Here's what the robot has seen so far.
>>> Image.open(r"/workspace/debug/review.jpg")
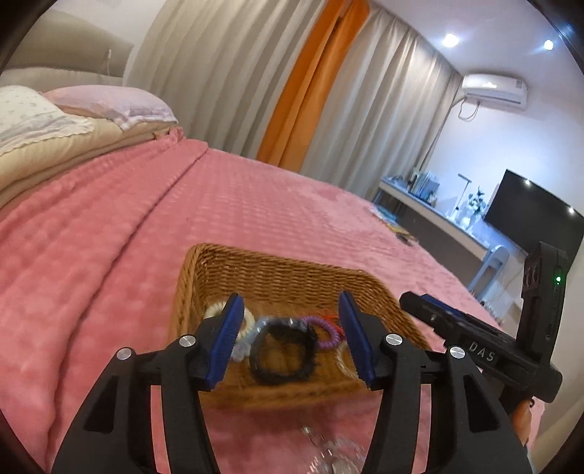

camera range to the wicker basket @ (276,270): 28.8 cm.
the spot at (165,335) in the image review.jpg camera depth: 18.5 cm.
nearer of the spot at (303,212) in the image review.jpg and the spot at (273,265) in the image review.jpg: The spot at (273,265) in the image review.jpg.
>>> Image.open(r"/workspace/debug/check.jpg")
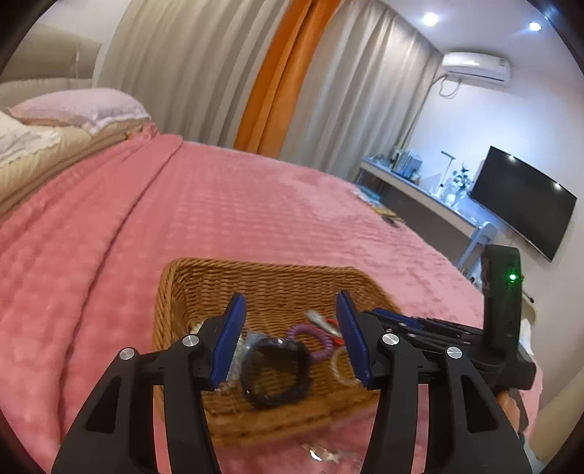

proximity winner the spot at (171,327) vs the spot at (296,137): The spot at (171,327).
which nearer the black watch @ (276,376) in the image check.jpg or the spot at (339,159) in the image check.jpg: The black watch @ (276,376) in the image check.jpg.
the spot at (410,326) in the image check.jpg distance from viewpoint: 16.7 cm.
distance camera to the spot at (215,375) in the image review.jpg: 6.7 cm.
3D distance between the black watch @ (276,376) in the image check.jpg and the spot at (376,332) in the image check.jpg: 14.6 cm.
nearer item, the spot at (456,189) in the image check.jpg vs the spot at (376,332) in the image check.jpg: The spot at (376,332) in the image check.jpg.
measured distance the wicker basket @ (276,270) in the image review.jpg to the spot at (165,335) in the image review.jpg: 16.0 cm.
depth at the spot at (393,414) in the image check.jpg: 4.3 cm.
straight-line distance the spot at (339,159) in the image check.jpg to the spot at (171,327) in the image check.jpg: 220.4 cm.
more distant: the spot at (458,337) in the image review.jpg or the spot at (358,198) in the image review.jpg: The spot at (358,198) in the image review.jpg.
